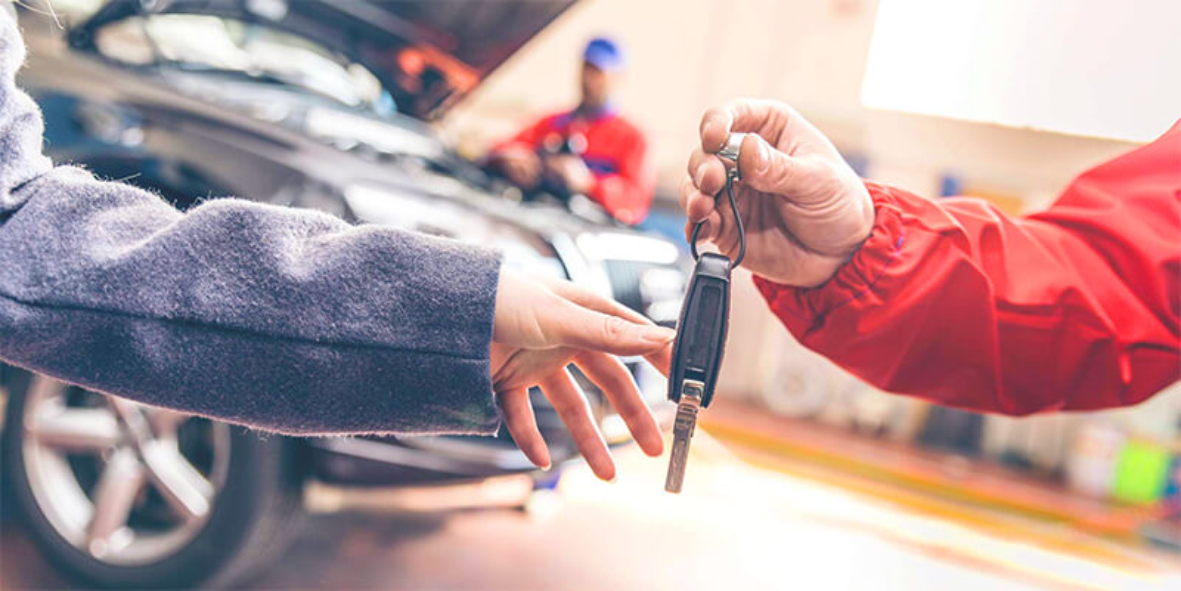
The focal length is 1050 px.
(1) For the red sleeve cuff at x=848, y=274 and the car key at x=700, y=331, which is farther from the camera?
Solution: red sleeve cuff
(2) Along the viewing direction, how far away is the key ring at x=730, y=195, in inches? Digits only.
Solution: 22.1
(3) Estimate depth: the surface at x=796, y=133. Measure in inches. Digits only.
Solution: 24.2
